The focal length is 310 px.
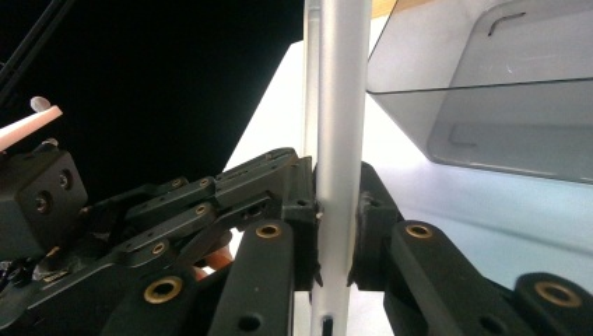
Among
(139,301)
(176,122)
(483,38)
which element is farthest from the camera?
(176,122)

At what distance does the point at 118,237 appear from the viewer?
0.466 ft

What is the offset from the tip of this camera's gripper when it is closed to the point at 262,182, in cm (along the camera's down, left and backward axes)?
(0.0, 2.3, -2.0)

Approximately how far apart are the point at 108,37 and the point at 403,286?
854mm

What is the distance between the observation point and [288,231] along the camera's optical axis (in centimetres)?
7.2

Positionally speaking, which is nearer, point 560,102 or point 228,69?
point 560,102

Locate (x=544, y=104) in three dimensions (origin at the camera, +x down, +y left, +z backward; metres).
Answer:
(-0.028, -0.108, -0.131)

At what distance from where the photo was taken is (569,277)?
0.534 feet

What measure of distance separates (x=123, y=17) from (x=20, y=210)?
30.38 inches

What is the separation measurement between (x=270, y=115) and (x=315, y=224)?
41.0cm

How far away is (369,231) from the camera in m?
0.077

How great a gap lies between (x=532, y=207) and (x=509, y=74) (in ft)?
0.369

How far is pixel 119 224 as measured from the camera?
146 millimetres

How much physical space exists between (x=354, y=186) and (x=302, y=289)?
31 millimetres

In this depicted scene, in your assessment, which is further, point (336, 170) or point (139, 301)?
point (336, 170)

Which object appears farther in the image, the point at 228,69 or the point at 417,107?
the point at 228,69

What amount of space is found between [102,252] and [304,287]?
0.098 metres

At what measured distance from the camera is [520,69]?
0.769ft

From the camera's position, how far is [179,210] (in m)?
0.152

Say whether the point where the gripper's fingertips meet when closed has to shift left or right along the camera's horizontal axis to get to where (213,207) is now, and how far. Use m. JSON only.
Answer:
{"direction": "left", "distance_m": 0.045}

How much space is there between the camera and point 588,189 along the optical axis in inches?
6.84

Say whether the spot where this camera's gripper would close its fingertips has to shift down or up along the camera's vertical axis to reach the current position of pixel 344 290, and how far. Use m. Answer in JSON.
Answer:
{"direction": "down", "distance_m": 0.029}

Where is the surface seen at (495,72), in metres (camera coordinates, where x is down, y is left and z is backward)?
(-0.078, -0.164, -0.248)

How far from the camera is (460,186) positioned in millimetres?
224

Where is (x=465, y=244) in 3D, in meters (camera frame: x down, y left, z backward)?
(0.052, -0.114, -0.205)

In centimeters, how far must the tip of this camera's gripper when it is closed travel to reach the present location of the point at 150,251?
7.1

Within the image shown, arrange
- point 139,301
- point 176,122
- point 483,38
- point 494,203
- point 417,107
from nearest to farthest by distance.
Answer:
point 139,301 → point 417,107 → point 494,203 → point 483,38 → point 176,122
